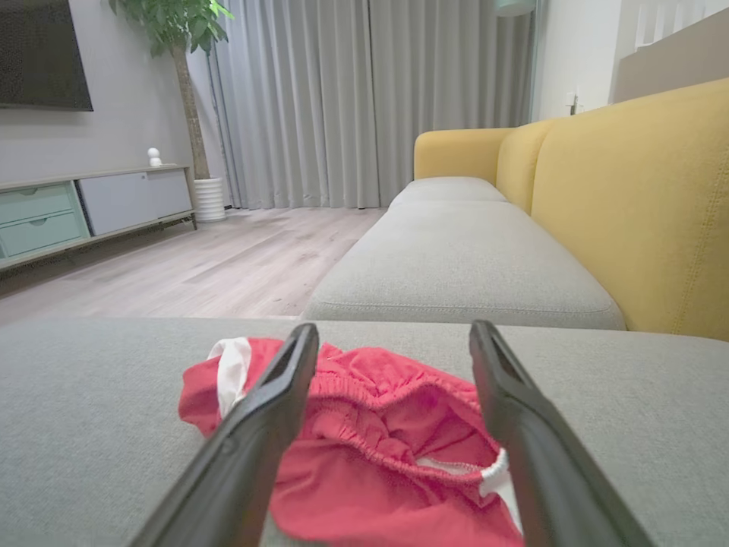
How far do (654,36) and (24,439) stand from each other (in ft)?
6.59

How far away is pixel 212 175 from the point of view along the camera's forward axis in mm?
3798

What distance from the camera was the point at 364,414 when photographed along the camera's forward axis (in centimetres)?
22.5

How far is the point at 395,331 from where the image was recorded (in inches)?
17.35

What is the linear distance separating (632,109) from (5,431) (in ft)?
3.47

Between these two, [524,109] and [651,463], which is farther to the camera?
[524,109]

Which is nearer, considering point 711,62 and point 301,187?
point 711,62

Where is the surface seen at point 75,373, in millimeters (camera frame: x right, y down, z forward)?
(-294, 102, 386)

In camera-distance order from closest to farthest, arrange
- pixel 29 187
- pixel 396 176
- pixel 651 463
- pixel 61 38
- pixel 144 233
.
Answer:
pixel 651 463
pixel 29 187
pixel 61 38
pixel 144 233
pixel 396 176

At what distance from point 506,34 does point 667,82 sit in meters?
2.46

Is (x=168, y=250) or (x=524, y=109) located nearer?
(x=168, y=250)

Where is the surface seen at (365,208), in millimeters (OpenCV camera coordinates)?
(16, -628, 3724)

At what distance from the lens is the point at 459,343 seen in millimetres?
402

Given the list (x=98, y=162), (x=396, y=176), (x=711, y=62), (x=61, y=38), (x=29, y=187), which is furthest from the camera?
(x=396, y=176)

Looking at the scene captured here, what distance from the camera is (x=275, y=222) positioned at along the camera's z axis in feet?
10.76

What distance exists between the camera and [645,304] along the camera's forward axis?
0.56 meters

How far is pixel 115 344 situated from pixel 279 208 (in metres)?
3.61

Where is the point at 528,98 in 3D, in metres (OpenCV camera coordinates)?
(1.404, -1.493, 3.215)

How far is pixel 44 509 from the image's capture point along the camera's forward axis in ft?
0.76

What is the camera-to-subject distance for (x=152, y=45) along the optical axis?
10.169 feet

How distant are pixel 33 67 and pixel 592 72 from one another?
9.547ft

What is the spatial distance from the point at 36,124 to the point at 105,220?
681 mm

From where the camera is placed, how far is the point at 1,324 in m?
1.51
